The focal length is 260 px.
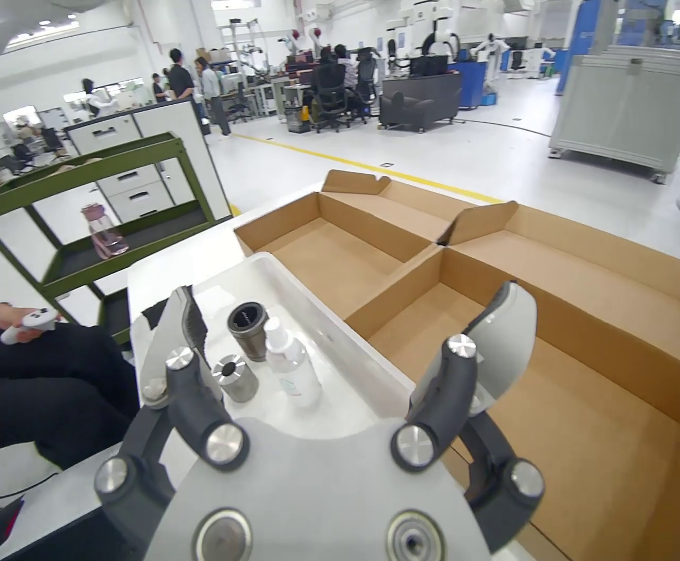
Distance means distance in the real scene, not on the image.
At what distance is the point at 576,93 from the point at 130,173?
312.9 centimetres

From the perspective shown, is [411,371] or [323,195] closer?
[411,371]

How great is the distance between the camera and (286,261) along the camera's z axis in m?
0.504

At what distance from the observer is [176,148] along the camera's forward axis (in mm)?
810

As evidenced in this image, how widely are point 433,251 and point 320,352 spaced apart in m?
0.217

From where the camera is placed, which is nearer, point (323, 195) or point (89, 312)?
point (323, 195)

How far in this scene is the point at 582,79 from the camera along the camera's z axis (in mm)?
1577

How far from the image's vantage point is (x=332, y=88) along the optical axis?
3160 mm

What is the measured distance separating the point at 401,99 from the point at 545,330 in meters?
3.397

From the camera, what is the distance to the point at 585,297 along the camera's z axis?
11.25 inches

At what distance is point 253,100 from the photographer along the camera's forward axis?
190.05 inches

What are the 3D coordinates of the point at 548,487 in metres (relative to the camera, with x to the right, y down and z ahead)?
(0.190, 0.192, 0.204)

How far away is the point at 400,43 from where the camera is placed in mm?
3121

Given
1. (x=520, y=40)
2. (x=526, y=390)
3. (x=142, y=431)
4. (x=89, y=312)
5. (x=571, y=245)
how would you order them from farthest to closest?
(x=520, y=40)
(x=89, y=312)
(x=571, y=245)
(x=526, y=390)
(x=142, y=431)

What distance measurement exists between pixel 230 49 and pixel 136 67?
1847mm

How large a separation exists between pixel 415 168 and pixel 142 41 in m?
6.006

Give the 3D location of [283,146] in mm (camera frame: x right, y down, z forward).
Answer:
(-679, -1652, 3291)

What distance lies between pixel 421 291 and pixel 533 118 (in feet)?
13.154

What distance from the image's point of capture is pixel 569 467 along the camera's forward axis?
212 mm

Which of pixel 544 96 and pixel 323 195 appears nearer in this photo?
pixel 323 195

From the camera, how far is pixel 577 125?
5.710 feet

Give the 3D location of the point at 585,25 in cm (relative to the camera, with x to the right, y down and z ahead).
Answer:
(337.3, -333.5, 284.5)

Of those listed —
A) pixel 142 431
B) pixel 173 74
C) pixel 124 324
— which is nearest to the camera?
pixel 142 431
